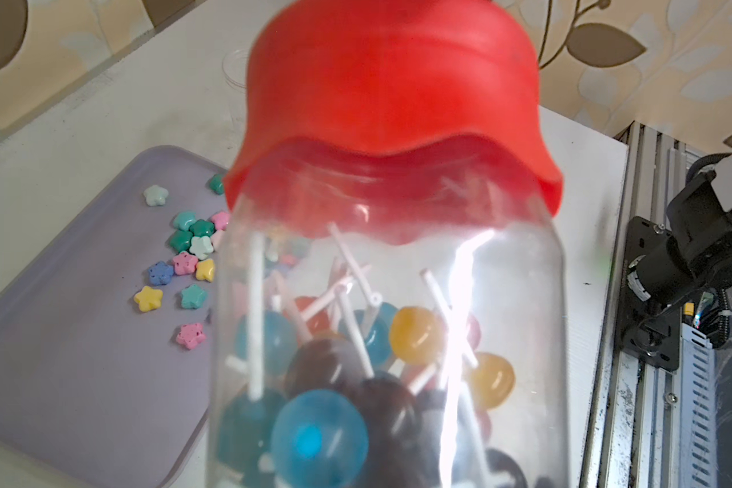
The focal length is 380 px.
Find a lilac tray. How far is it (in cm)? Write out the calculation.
Location: (66, 374)
Opposite edges: (36, 459), (184, 151)
Size in pixels = sqrt((184 - 36)^2 + (459 - 151)^2) = 342 px
Actual size: about 31.8 cm
Depth = focal length * actual size / size in pixels = 380 * 31.8 / 342 = 35.3 cm
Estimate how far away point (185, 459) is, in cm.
31.4
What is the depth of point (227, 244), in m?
0.072
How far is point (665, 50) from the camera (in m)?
0.555
